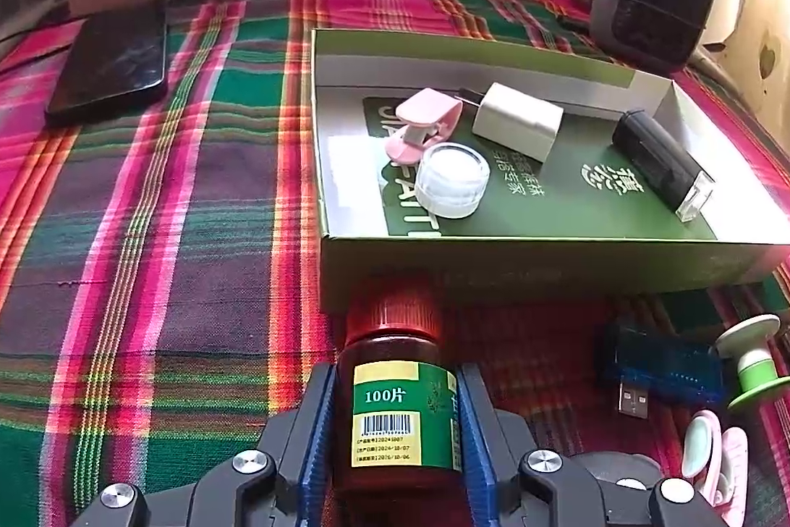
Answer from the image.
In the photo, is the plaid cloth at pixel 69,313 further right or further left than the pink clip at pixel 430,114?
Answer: left
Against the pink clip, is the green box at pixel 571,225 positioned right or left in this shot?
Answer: right
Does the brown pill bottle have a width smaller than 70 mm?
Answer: yes
